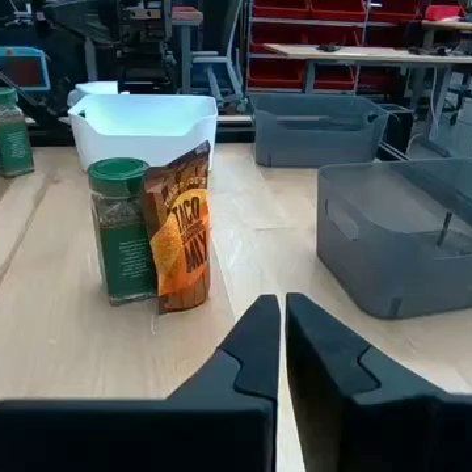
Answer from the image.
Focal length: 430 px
Is the dark grey bin at (466, 269) sitting left or right of the green-lidded jar at (127, 273) in the photo? Answer in JSON.
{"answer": "right"}
would the gripper's fingertips end up short of the dark grey bin at (466, 269) after going 8 centimetres forward? Answer in JSON.
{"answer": true}
